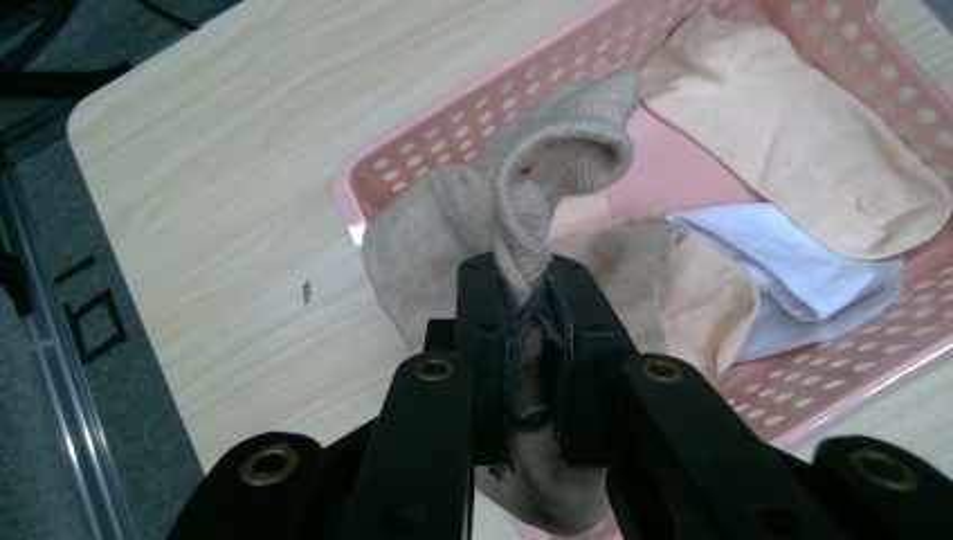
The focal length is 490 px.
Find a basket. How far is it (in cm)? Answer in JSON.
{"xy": [790, 390], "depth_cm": 23.0}
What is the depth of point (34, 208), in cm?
111.3
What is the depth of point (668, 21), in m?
0.29
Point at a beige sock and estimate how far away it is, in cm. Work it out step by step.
Pixel: (733, 88)
Opposite edges: (672, 37), (926, 237)
Size in pixels = √((926 - 672)² + (237 - 37)²) = 323 px
Real size ≈ 18.0 cm
Depth = focal length × real size / size in pixels = 490 × 18.0 / 323 = 27.3 cm
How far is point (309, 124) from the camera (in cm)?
33.8
